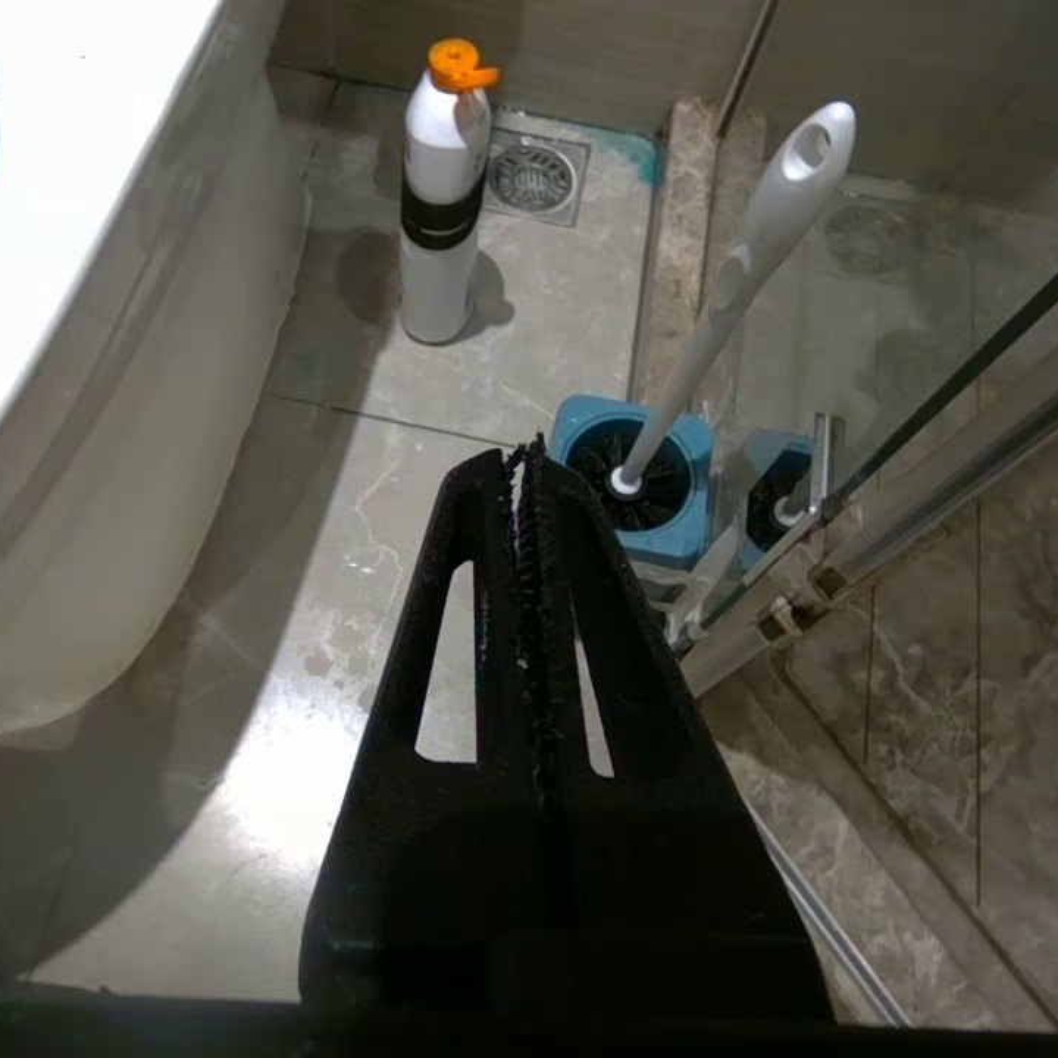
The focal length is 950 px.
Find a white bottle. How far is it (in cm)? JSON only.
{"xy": [450, 112], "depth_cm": 60.1}
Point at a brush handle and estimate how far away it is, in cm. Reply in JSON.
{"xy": [797, 188], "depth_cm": 35.2}
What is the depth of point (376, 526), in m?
0.75
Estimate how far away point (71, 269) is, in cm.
35.5
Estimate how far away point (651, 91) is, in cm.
85.6
